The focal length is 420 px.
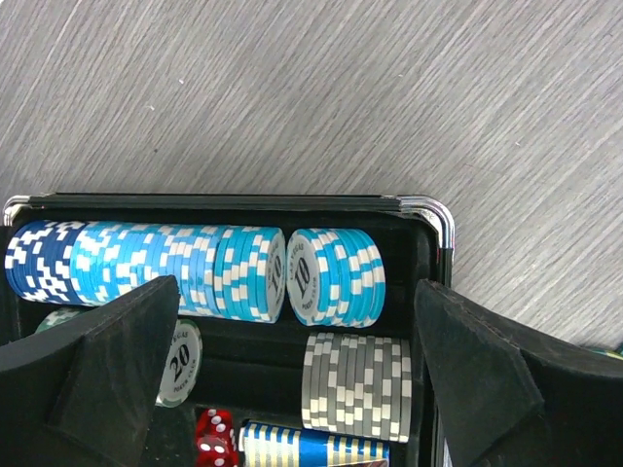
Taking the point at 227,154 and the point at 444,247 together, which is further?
the point at 227,154

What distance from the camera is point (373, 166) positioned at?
0.620ft

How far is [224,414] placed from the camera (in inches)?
7.71

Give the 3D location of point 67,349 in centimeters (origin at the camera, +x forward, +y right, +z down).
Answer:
(8.0, -4.7, 2.3)

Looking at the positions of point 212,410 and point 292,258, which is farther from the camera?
point 212,410

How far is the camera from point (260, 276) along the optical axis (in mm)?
157

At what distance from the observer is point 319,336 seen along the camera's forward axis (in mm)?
173

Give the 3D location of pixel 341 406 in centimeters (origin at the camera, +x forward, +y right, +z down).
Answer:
(15.7, 1.1, 6.5)

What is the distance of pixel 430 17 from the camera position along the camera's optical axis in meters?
0.18

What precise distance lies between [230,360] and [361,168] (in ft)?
0.37

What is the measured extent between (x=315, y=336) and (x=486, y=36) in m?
0.14

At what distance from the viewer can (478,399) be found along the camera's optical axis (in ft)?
0.32

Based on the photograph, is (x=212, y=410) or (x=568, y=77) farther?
(x=212, y=410)

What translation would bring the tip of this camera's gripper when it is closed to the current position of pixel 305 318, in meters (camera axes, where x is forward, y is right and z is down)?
(0.020, 0.004, 0.016)

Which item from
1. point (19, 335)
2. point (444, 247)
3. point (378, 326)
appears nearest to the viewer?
point (444, 247)

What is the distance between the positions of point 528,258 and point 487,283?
20 millimetres

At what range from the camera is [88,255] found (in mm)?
175

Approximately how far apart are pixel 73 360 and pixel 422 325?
0.338 ft

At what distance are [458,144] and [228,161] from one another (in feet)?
0.35

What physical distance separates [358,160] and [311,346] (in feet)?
0.28

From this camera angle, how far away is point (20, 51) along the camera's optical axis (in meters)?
0.22

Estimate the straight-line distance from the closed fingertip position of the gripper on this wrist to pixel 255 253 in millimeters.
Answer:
21

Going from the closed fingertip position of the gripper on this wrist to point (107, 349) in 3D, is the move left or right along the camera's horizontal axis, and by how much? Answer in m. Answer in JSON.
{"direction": "left", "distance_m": 0.040}

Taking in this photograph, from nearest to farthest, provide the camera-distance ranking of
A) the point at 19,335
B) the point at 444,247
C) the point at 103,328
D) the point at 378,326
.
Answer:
the point at 103,328, the point at 444,247, the point at 378,326, the point at 19,335

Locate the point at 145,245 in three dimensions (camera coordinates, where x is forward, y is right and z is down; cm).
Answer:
(17.1, -6.8, 0.5)

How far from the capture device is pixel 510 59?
171 mm

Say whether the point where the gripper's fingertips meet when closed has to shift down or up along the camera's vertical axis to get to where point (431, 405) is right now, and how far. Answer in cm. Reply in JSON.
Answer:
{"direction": "down", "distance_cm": 4.7}
